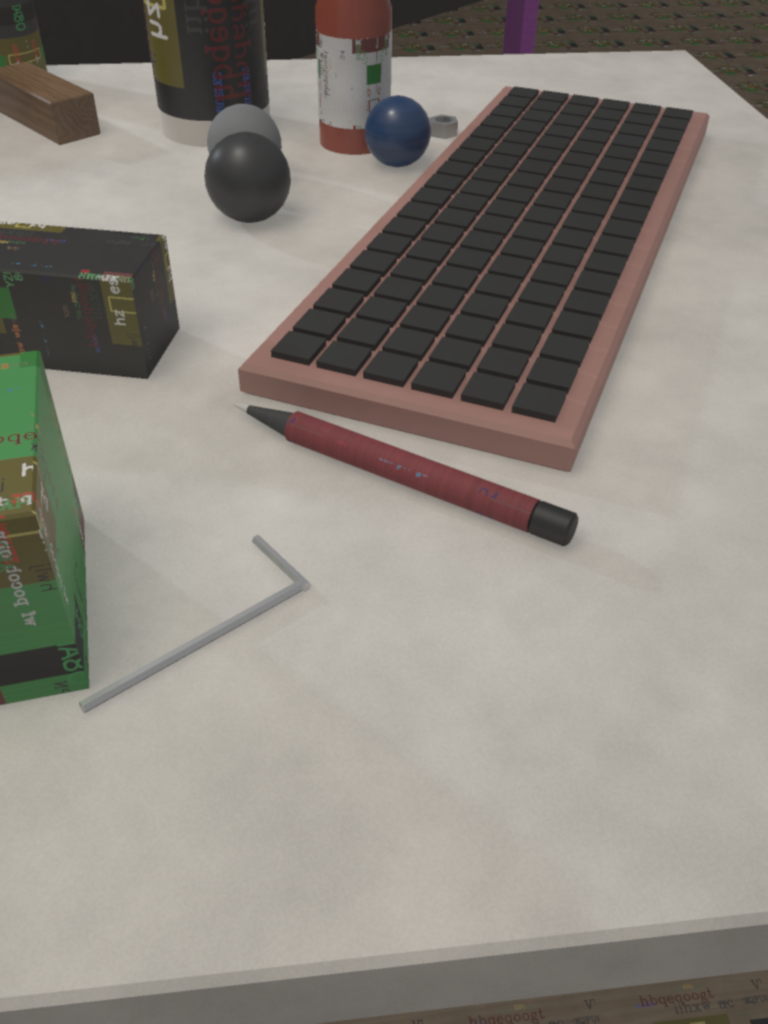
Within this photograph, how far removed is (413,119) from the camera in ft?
1.684

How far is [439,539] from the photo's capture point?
1.007 feet

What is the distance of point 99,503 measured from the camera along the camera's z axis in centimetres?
31.9

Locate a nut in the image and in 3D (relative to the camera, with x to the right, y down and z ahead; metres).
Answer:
(444, 126), at (0.036, -0.232, 0.569)

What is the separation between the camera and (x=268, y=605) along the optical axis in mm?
281

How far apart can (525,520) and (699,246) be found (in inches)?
9.46

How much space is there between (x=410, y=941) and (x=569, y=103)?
514 millimetres

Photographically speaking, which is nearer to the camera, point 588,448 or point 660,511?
point 660,511

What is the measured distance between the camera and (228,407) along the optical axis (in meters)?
0.361

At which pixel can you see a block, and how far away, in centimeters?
(47, 104), 54.6 centimeters

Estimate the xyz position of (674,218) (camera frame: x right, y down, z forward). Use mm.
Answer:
(151, -153, 493)

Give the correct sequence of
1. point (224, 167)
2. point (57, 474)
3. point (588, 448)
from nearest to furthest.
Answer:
point (57, 474), point (588, 448), point (224, 167)

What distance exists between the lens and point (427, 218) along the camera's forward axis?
45.0 centimetres

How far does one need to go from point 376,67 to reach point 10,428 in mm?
374

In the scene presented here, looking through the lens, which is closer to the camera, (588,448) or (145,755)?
(145,755)

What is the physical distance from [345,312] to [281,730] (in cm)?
19.2

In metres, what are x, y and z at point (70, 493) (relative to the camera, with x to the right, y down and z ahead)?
(-0.095, -0.006, 0.287)

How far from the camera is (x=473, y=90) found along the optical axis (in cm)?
64.2

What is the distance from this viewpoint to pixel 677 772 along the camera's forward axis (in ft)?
0.795
